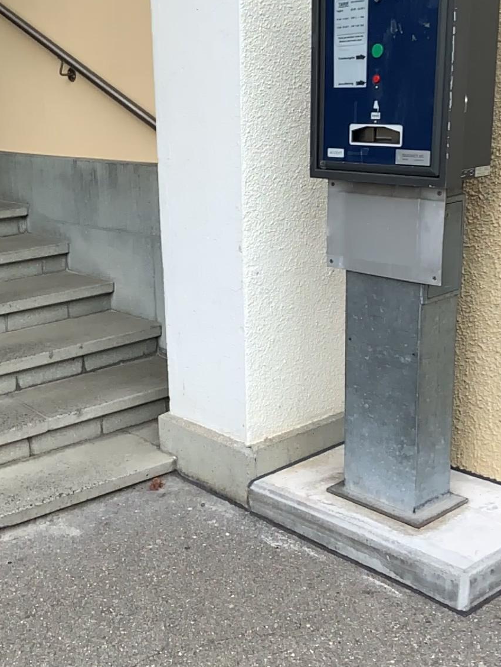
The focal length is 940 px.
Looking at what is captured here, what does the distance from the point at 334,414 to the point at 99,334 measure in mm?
1181

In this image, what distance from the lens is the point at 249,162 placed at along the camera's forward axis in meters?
2.88

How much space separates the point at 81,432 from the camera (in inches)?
135

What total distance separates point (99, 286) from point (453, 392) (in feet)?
5.82

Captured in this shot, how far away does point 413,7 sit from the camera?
239 cm

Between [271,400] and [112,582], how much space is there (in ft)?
2.61

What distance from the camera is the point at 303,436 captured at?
3162mm

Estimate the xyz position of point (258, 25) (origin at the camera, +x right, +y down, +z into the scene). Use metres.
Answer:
(0.02, -0.92, 2.81)

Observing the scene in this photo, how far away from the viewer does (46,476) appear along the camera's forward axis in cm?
318

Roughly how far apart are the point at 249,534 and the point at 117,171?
182 cm

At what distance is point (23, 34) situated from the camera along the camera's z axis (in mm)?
4350

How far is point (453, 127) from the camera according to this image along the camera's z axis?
2.51m

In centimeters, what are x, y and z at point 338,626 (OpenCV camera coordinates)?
(23, 77, 250)

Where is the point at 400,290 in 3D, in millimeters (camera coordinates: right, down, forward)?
(415, -119, 2651)

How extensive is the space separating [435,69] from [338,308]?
38.5 inches

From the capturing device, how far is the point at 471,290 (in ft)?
9.72

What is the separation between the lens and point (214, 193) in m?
2.95
